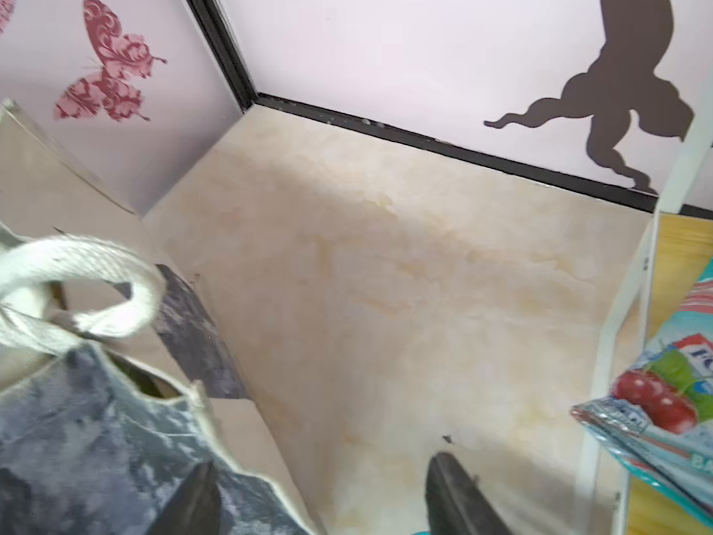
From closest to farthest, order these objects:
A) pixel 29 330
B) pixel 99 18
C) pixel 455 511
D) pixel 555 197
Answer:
pixel 455 511, pixel 29 330, pixel 555 197, pixel 99 18

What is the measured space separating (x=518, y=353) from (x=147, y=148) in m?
0.624

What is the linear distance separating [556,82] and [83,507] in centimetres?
52.8

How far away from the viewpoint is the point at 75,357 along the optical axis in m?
0.192

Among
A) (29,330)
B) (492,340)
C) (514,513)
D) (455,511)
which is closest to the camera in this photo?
(455,511)

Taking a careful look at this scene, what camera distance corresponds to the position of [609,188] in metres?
0.516

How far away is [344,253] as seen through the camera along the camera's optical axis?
1.756 ft

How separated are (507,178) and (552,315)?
174mm

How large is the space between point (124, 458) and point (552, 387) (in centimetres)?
34.0

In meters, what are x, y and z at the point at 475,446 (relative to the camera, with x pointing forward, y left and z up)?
(0.396, -0.098, -0.140)

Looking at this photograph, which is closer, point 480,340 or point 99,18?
point 480,340

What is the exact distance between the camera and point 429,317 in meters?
0.467

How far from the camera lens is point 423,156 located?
0.591 metres

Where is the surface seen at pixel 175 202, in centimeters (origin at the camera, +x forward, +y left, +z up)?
(66.7, 28.6, 9.8)

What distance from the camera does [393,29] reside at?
53.3cm

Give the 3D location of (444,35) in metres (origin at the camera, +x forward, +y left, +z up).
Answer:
(0.503, -0.100, 0.255)

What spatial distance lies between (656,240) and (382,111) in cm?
44.5

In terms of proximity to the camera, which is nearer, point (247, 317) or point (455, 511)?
point (455, 511)

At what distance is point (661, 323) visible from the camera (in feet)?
0.823

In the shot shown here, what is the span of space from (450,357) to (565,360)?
0.099 meters

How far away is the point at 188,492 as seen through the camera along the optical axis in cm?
8.2

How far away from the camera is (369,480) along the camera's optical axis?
401mm
